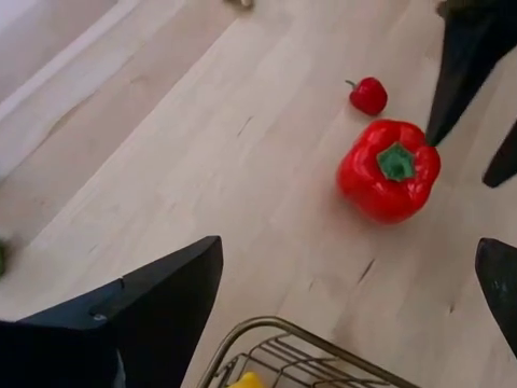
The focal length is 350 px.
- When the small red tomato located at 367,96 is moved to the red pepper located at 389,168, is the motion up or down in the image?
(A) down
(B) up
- A
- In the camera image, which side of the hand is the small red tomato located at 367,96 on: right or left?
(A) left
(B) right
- B
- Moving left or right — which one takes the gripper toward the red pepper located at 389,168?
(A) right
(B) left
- A
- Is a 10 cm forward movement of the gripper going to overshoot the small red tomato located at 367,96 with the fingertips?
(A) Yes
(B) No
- B
